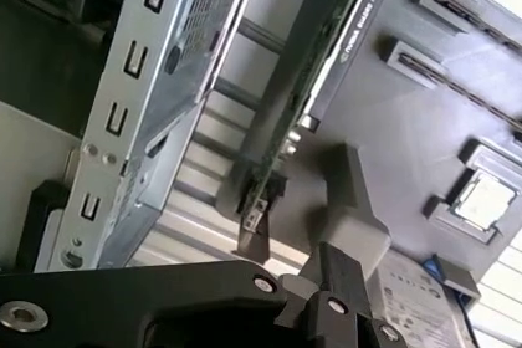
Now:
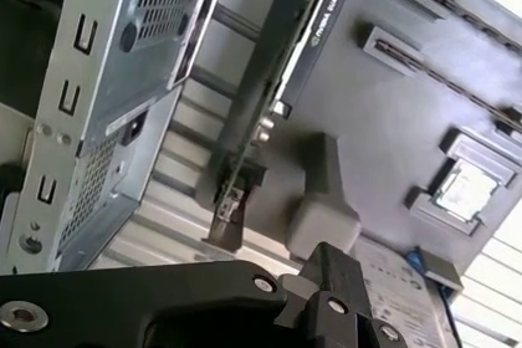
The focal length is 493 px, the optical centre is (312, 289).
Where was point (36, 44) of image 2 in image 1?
[69, 59]
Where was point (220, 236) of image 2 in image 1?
[246, 247]
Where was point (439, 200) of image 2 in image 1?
[457, 210]
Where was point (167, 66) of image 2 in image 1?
[196, 81]
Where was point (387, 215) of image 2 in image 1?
[405, 224]
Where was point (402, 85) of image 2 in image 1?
[423, 97]
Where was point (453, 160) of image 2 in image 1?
[471, 171]
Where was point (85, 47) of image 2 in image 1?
[134, 72]
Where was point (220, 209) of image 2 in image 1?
[246, 220]
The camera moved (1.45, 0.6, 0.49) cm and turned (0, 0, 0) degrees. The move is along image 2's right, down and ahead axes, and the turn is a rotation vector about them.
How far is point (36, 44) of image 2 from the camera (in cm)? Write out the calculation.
Match in image 1: (69, 59)
Lens distortion: small
Without the rotation = (69, 59) rotated by (0, 0, 0) degrees = (69, 59)
Parallax in x = 69 − 36 = 33 px
Pixels from centre = 69 − 312 = -243 px
Depth = (focal length × move right − pixels from centre × move ahead) ÷ parallax = (493 × 1.45 − (-243) × 0.49) ÷ 33 = (714.85 − (-119.07)) ÷ 33 = 833.92 ÷ 33 = 25.3 cm
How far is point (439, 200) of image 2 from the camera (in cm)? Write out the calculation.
Match in image 1: (457, 210)
Lens distortion: small
Without the rotation = (457, 210) rotated by (0, 0, 0) degrees = (457, 210)
Parallax in x = 457 − 439 = 18 px
Pixels from centre = 457 − 312 = 145 px
Depth = (focal length × move right − pixels from centre × move ahead) ÷ parallax = (493 × 1.45 − 145 × 0.49) ÷ 18 = (714.85 − 71.05) ÷ 18 = 643.8 ÷ 18 = 35.8 cm
